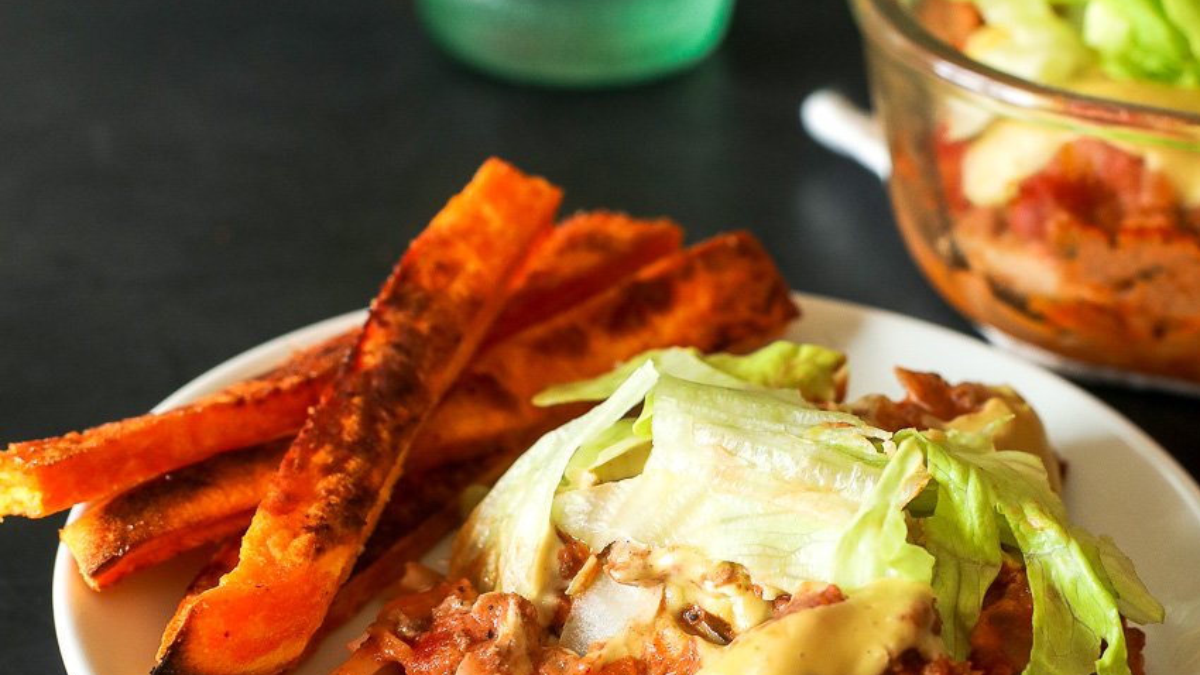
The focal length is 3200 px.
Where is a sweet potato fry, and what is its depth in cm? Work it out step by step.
Pixel: (456, 422)
Opposite edges: (75, 555), (767, 283)
Span in the image = √((767 − 75)² + (555 − 283)²) = 744 px
Real span ≈ 14.4 cm
Depth = focal length × real span ÷ span in the image = 3200 × 14.4 ÷ 744 = 61.9 cm
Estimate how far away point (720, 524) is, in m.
0.562
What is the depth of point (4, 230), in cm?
76.5
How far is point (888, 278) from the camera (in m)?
0.768
